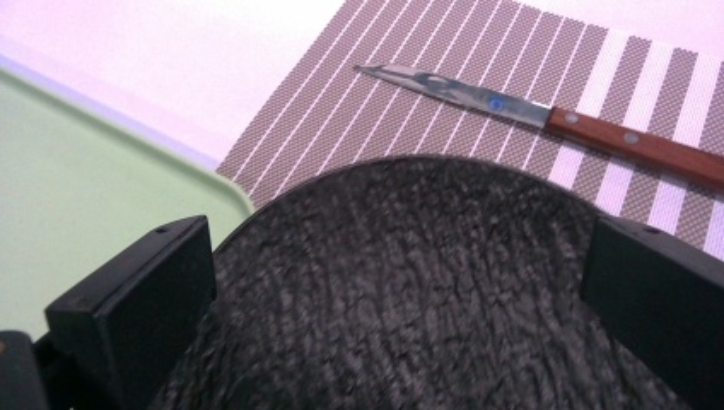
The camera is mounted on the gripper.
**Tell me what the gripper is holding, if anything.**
The gripper's jaws are open and nothing is gripped between them.

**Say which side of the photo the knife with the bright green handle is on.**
It's on the right, but its handle is reddish-brown.

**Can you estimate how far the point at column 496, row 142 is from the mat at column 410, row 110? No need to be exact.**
approx 5 cm

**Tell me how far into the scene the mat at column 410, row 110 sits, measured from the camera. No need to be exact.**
The camera is 20 cm from the mat at column 410, row 110.

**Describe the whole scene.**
A round black object with a rough, textured surface fills the lower middle of the view, between two dark gripper jaws. Behind it, a knife with a reddish-brown handle lies on a striped grey and white mat. A pale green item with a raised edge is on the left, and the surface underneath is whitish.

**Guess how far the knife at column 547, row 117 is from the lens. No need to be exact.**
Roughly 19 cm from the viewpoint.

